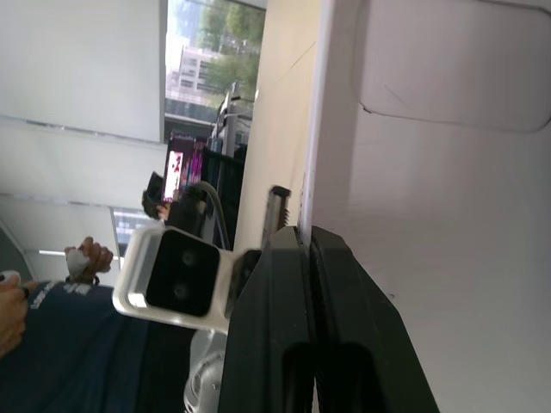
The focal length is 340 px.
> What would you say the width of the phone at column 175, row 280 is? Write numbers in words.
Two inches.
